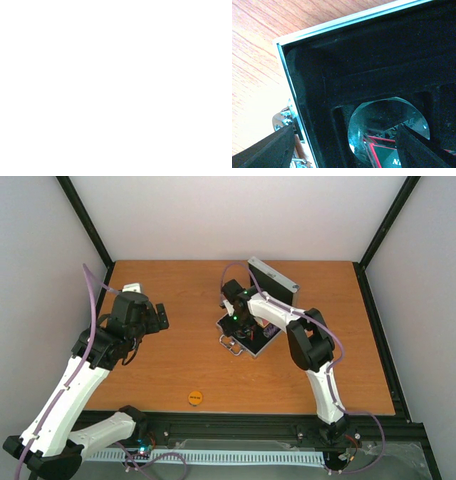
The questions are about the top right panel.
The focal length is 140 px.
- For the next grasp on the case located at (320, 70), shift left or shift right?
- Left
